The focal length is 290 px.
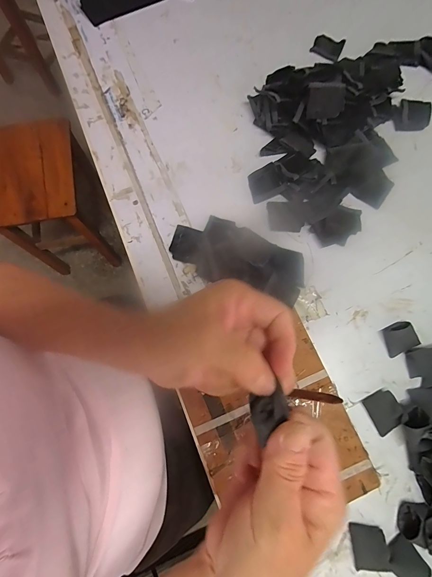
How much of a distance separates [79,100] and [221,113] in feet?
0.791

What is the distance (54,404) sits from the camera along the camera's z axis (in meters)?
0.249

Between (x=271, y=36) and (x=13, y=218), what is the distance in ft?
2.383

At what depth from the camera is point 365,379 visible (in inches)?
14.86

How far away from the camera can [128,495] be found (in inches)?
11.77

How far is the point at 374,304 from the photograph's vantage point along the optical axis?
403 mm

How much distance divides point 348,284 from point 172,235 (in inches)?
10.19

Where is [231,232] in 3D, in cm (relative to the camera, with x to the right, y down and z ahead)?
(2.2, -8.0, 41.8)

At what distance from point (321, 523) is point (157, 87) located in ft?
1.978

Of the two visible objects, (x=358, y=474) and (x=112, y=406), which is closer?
(x=112, y=406)

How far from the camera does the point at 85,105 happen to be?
19.34 inches

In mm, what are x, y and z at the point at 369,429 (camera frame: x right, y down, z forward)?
(190, 174, 362)

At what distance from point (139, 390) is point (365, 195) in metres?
0.421

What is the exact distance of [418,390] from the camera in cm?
37.0

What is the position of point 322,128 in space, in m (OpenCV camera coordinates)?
(0.162, -0.242, 0.445)

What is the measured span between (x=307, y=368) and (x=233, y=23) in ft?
2.027

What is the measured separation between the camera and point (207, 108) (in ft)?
1.594

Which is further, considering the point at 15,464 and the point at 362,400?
the point at 362,400

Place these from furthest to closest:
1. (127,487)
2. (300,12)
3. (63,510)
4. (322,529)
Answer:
1. (300,12)
2. (127,487)
3. (63,510)
4. (322,529)

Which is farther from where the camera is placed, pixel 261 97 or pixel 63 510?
pixel 261 97

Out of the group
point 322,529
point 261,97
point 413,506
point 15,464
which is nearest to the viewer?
point 322,529

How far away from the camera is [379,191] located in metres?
0.441

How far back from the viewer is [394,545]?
326 millimetres
